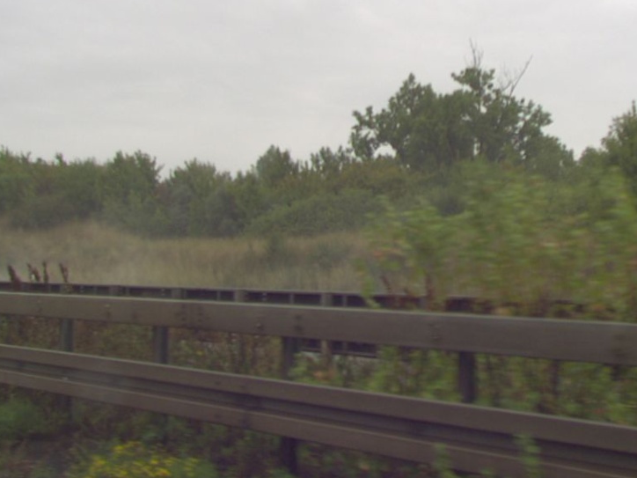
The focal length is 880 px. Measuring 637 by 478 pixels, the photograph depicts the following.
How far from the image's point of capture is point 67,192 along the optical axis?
70818 mm

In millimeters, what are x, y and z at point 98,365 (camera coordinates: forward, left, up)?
(9784, 2435, -1357)

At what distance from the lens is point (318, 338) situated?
5.01 m

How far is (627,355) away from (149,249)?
53714 millimetres

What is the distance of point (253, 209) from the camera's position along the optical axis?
200 feet

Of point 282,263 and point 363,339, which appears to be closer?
point 363,339

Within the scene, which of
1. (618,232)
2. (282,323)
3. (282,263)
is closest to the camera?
(282,323)

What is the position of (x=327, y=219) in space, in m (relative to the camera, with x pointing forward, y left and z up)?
(53.29, -0.57, 1.12)

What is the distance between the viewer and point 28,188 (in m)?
78.6

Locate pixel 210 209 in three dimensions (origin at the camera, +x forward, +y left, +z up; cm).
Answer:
(6039, 733, 196)

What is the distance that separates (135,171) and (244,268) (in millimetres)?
31984

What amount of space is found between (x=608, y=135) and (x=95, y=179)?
4537 cm

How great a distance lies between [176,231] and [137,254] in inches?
373

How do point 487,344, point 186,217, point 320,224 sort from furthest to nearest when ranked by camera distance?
point 186,217, point 320,224, point 487,344

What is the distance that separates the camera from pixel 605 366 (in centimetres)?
401

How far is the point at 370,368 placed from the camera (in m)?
9.35

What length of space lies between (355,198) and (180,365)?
46.8 m

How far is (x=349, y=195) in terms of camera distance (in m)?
55.6

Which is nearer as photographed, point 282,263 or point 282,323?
point 282,323

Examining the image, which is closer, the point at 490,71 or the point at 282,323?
the point at 490,71

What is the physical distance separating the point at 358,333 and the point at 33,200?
73325 millimetres

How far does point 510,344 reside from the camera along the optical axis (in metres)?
4.24

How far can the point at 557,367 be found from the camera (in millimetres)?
4418
